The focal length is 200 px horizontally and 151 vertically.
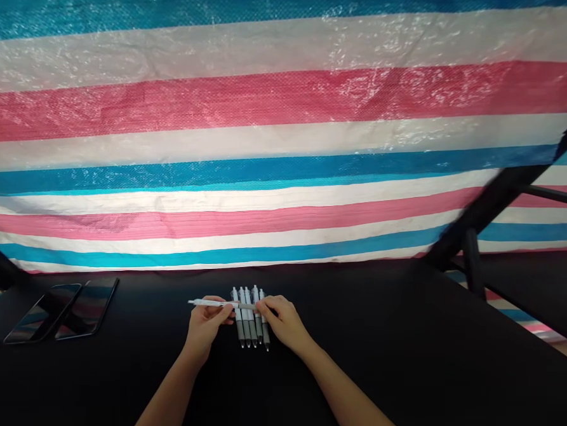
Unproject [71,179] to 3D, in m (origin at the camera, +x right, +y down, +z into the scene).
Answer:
(-0.339, -0.072, 0.246)

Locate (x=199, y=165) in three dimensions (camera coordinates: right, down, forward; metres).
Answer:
(-0.125, -0.095, 0.281)

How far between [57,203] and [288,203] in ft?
1.452

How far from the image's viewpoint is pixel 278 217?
0.396m

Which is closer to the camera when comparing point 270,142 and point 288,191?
point 270,142

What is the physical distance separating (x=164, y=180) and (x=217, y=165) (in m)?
0.089

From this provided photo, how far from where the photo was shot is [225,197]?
33.5 centimetres

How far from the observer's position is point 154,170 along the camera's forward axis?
267 mm

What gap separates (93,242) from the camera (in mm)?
326

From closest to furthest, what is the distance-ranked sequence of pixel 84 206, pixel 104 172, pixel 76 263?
pixel 104 172, pixel 84 206, pixel 76 263

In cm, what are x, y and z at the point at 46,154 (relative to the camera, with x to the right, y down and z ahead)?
(-35.0, -11.8, 21.5)

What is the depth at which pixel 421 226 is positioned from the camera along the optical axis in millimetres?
582

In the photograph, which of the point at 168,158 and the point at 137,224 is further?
the point at 137,224

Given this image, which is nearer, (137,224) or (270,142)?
(270,142)

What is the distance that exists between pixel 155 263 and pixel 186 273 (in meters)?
0.109

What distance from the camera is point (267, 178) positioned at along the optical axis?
0.325 m

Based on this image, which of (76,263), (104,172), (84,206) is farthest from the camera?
(76,263)

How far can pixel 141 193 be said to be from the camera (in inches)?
12.06

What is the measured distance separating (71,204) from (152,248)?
192 mm

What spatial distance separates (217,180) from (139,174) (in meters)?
0.124

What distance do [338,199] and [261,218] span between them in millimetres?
147

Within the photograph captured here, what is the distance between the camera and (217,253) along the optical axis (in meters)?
0.440

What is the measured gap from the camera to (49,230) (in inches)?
11.38
